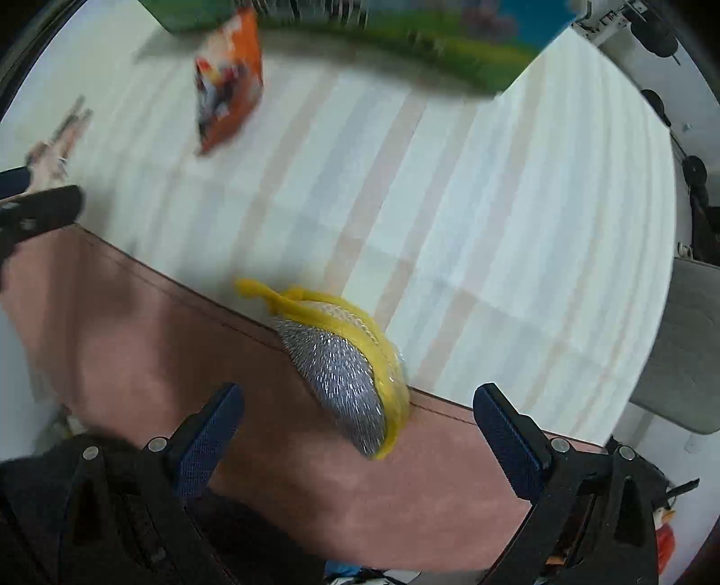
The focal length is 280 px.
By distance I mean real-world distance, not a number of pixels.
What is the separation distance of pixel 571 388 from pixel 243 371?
0.27 metres

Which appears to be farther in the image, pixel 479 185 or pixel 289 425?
pixel 289 425

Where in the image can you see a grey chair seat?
(689,342)

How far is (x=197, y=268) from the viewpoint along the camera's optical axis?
16.5 centimetres

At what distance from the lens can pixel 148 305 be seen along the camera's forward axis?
6.64 inches

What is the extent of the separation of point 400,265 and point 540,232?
0.357ft

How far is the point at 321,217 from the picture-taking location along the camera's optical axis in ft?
0.53

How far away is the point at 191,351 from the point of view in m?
0.17

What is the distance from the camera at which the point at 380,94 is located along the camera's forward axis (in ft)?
0.49

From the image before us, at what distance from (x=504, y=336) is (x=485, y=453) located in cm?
10.2

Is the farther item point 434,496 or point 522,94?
point 434,496

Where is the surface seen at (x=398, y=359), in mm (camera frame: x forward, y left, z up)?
(175, -26, -35)

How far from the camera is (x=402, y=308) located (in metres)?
0.17

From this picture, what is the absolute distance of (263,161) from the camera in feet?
0.51

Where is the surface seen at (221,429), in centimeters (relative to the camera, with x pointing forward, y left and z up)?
(8.0, 4.7, -4.3)

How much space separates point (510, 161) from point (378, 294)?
0.444 feet

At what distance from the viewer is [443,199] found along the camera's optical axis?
0.528 ft
